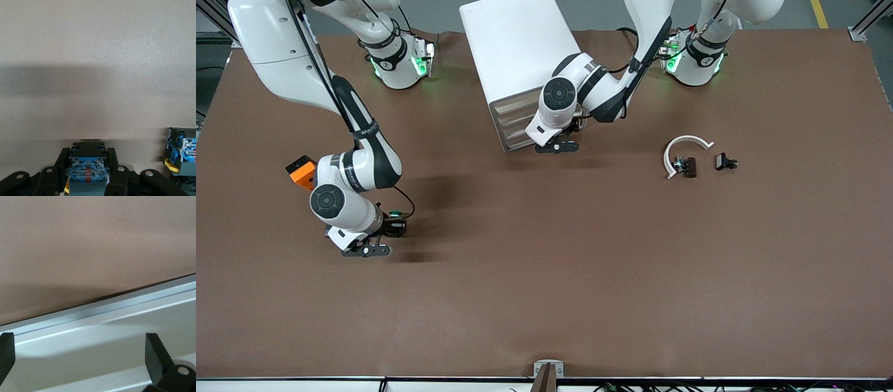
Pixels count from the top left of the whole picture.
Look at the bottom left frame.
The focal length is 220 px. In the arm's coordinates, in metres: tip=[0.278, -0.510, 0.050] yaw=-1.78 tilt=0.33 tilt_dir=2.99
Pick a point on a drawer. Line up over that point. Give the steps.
Drawer: at (109, 307)
Spot straight below the gripper: (81, 306)
Error right in the picture: about 0.026 m
Error up in the picture: about -0.001 m
Picture right, in the arm's axes = (cos(yaw), sin(yaw)) = (cos(-1.78), sin(-1.78)) = (-0.208, -0.978)
Picture up, in the arm's axes = (-sin(yaw), cos(yaw)) = (0.978, -0.208)
Move = error right * picture right + error up * picture up = 0.026 * (-0.208, -0.978) + (-0.001) * (0.978, -0.208) = (-0.006, -0.025) m
Goal = tip + move = (0.278, -0.510) + (-0.006, -0.025) = (0.272, -0.535) m
Distance to move = sqrt((-0.006)^2 + (-0.025)^2) = 0.026 m
Lined up to begin with (within 0.02 m)? 0.026 >= 0.02, so no
